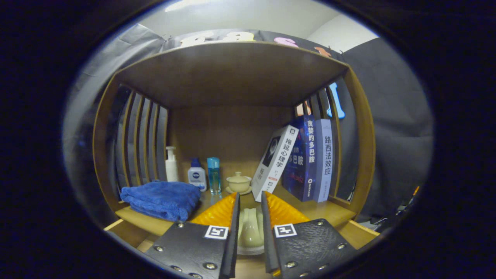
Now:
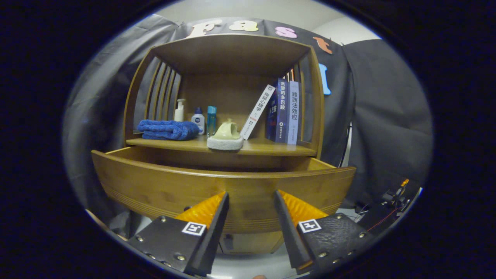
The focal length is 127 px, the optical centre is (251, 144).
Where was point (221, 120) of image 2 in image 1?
[226, 173]
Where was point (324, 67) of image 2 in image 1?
[333, 85]
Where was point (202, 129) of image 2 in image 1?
[204, 186]
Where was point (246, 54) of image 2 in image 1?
[253, 78]
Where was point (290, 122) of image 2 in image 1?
[322, 178]
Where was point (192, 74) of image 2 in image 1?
[181, 108]
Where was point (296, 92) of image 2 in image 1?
[329, 136]
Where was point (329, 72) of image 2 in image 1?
[339, 90]
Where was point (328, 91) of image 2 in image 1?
[342, 113]
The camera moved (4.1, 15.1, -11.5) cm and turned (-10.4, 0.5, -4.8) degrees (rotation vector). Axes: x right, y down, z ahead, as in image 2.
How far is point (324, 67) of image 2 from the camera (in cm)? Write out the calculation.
Same point in image 1: (333, 85)
Lens distortion: too large to triangulate
Estimated depth ≈ 68.0 cm
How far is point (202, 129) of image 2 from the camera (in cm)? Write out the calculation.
Same point in image 1: (204, 186)
Lens distortion: too large to triangulate
Estimated depth ≈ 54.0 cm
